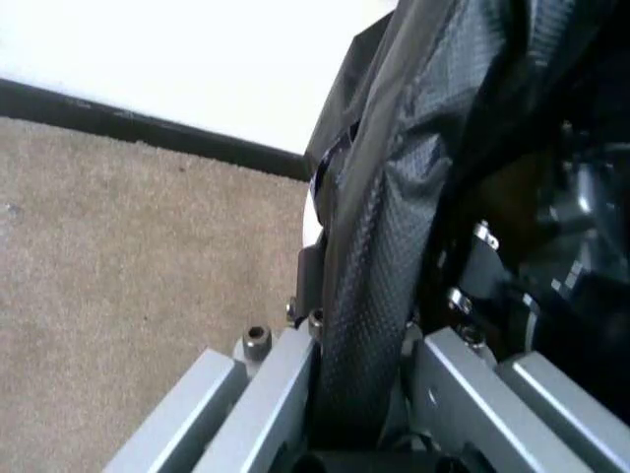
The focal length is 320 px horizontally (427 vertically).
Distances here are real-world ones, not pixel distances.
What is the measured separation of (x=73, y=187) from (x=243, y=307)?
303 millimetres

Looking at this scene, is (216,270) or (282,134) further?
(282,134)

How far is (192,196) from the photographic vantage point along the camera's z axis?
574 millimetres

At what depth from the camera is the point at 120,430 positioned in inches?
16.03

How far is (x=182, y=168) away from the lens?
58.6 cm

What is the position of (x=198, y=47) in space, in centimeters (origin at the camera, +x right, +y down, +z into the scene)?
(-17.2, -21.5, 47.3)

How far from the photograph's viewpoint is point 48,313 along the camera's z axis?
0.422 metres

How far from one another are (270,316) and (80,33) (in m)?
0.421

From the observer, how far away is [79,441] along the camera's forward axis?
387mm

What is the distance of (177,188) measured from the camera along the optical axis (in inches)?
22.33

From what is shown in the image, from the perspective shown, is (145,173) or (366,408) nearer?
(366,408)

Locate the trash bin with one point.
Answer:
[312, 212]

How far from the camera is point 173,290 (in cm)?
50.0

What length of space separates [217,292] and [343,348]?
0.483m

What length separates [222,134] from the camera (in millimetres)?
593

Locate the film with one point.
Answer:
[369, 296]

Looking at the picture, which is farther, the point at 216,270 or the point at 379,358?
the point at 216,270

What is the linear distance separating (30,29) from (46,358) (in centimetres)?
33.5

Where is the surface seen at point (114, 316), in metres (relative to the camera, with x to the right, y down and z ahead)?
(-0.286, 0.085, 0.453)
